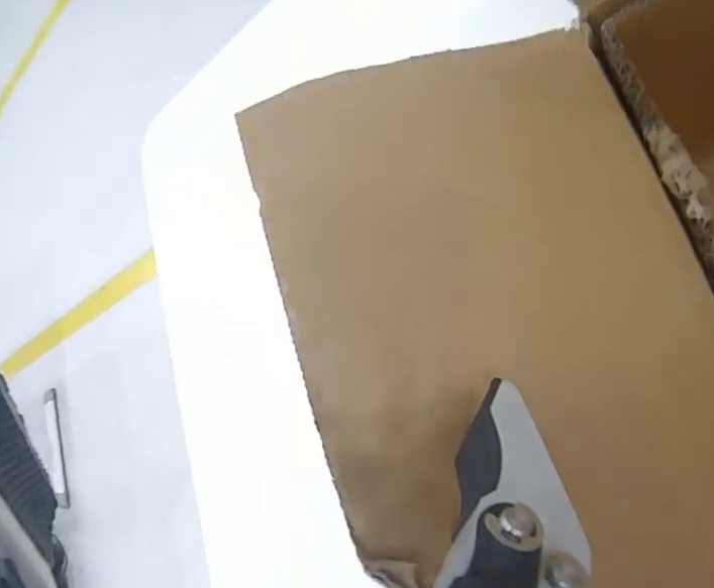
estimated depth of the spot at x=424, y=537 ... 12.2 cm
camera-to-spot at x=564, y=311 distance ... 14.9 cm
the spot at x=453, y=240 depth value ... 15.0 cm
